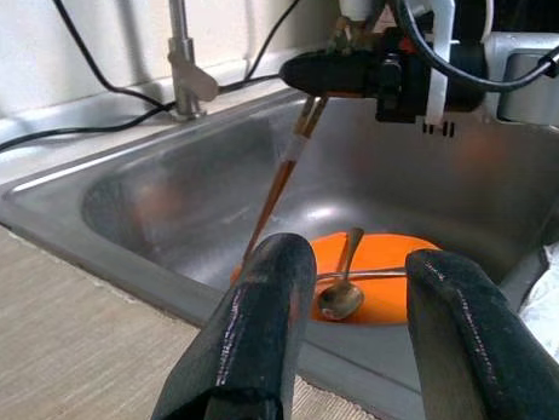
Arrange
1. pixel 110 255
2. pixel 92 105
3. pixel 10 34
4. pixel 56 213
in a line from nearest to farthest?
pixel 110 255 → pixel 56 213 → pixel 10 34 → pixel 92 105

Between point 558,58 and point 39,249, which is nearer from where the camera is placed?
point 558,58

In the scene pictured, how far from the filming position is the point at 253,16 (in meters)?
0.713

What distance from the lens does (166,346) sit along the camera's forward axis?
23.7cm

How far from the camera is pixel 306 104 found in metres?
0.351

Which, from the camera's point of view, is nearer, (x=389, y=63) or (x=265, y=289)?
(x=265, y=289)

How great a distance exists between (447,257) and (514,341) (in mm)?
27

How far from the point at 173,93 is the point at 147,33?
0.082 meters

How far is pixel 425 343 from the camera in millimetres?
86

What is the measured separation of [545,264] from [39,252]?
320 millimetres

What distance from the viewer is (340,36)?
83.3 centimetres

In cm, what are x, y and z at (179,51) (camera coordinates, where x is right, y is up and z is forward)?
(-11.1, 17.6, 55.1)

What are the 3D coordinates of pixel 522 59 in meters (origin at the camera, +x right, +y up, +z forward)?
(0.154, 0.096, 0.300)

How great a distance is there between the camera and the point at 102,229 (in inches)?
16.03

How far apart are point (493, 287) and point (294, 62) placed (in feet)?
0.937

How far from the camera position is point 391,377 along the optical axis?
20.8 centimetres

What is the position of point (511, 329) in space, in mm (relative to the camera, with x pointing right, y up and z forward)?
(33, -17, 66)

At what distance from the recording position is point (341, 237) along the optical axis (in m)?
0.564

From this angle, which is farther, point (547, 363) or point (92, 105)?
point (92, 105)

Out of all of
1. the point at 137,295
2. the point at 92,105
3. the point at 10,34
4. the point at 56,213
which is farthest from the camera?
the point at 92,105

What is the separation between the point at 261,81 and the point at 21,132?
35.0 cm

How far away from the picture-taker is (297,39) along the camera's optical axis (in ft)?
2.621
